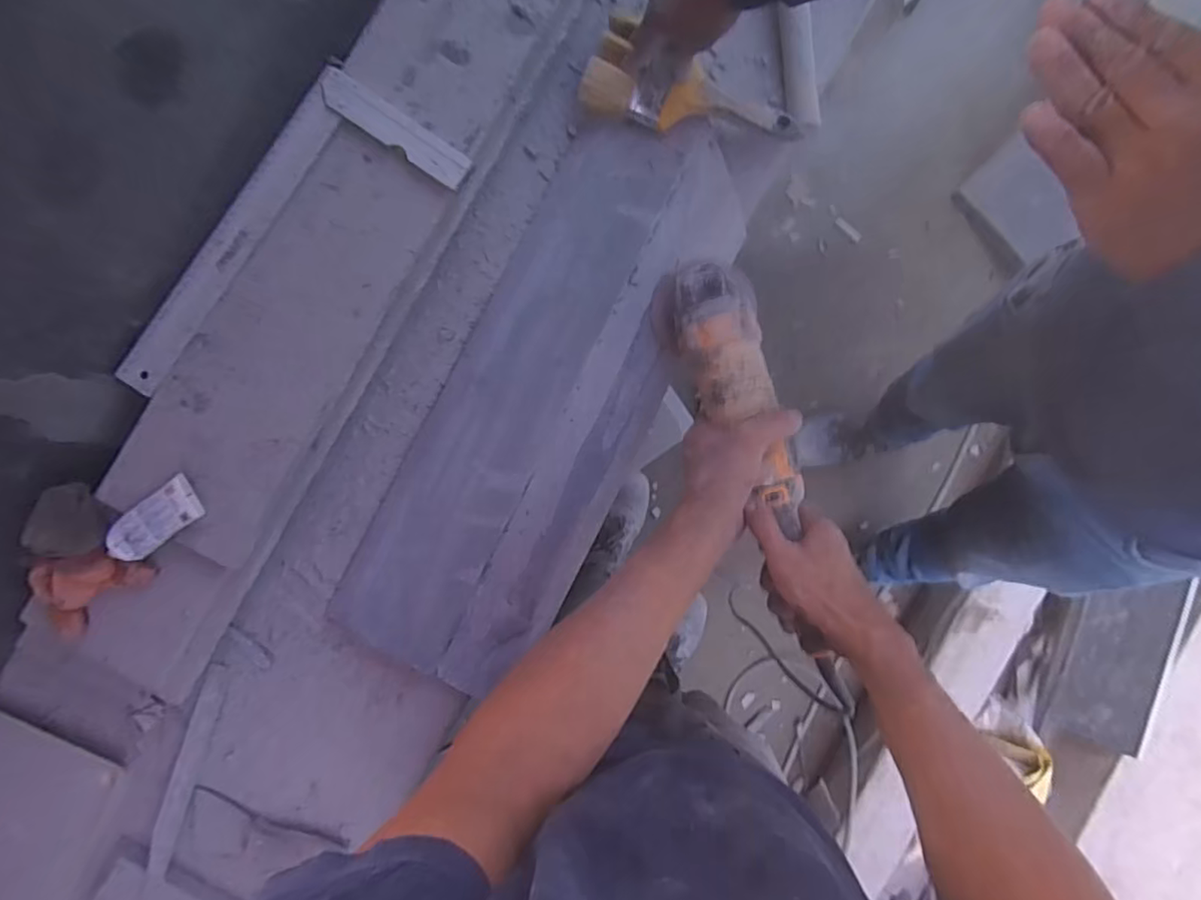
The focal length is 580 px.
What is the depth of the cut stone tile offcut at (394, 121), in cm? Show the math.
Endpoints: (320, 79), (464, 178)
Physical span: about 16.6 cm
Span in pixels = sqrt((464 - 320)^2 + (178 - 79)^2) = 175 px
Distance from the camera = focal length * physical span / span in pixels = 580 * 16.6 / 175 = 55.0 cm
